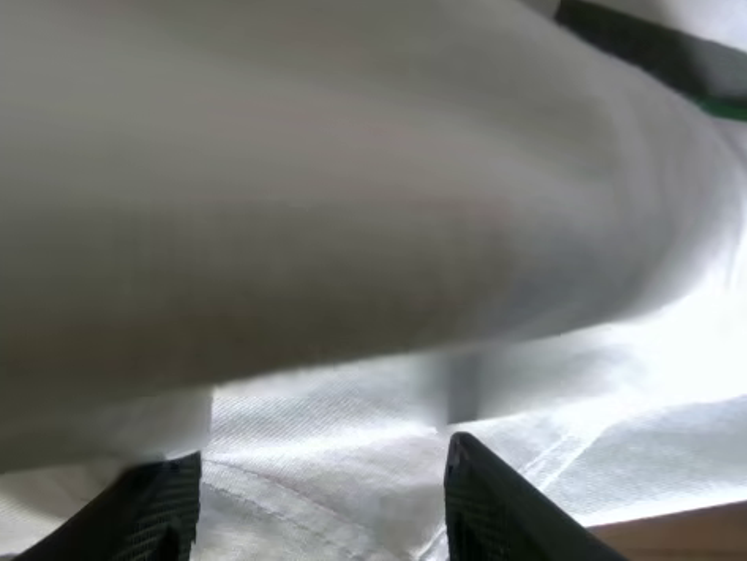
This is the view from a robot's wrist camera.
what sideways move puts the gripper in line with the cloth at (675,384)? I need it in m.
Right 0.088 meters.
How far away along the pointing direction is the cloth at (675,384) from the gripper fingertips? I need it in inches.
Roughly 1.1 inches.
